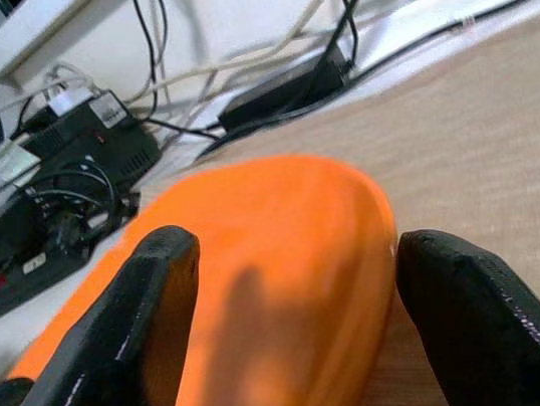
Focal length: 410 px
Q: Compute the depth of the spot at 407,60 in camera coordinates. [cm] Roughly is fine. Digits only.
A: 35
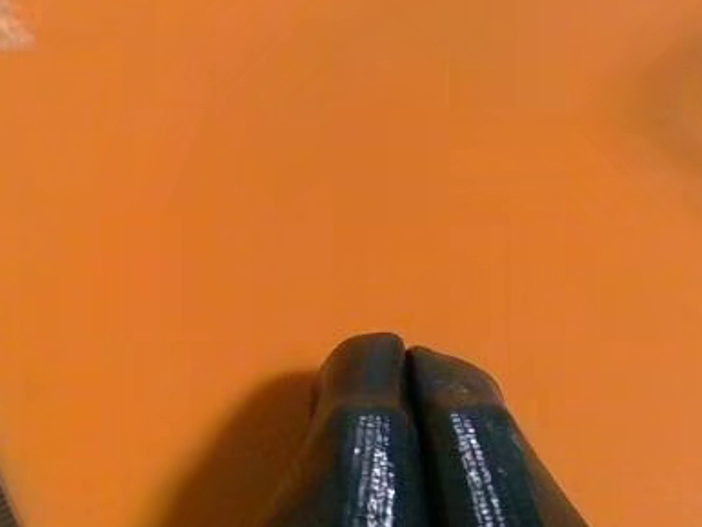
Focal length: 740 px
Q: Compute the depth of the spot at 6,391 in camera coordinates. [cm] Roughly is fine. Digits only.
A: 10
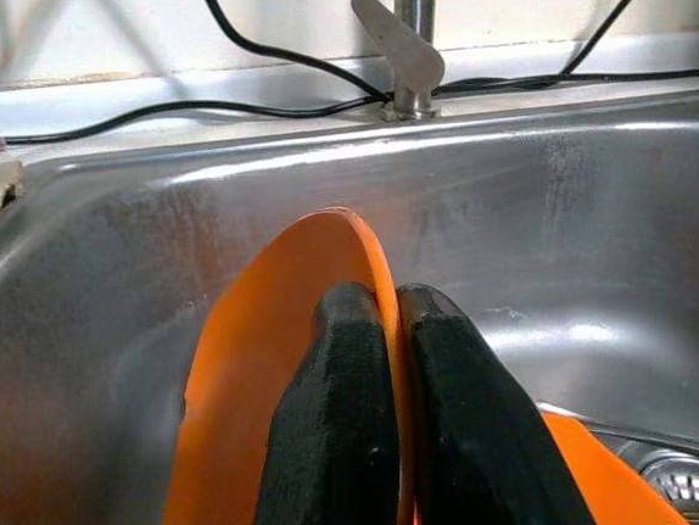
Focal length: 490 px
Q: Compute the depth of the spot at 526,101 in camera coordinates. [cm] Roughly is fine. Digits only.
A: 41
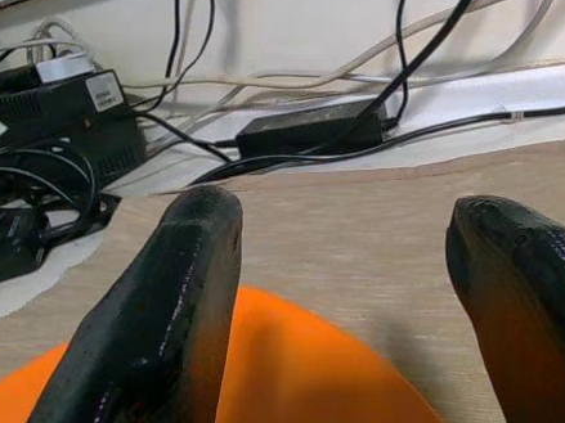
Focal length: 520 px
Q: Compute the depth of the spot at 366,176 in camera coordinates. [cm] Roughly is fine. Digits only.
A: 38
